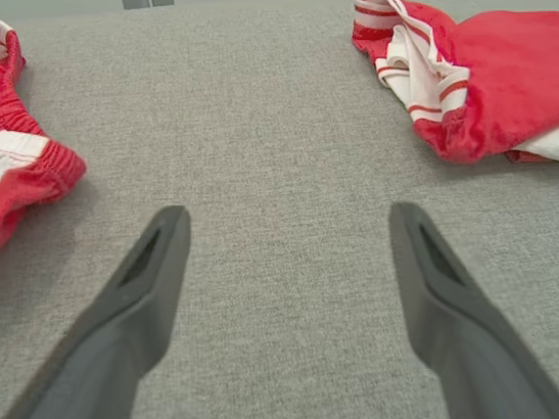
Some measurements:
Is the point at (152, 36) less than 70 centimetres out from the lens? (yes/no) Yes
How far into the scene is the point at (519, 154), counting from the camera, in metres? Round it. 0.24 metres
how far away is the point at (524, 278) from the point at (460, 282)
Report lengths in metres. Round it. 0.14 metres
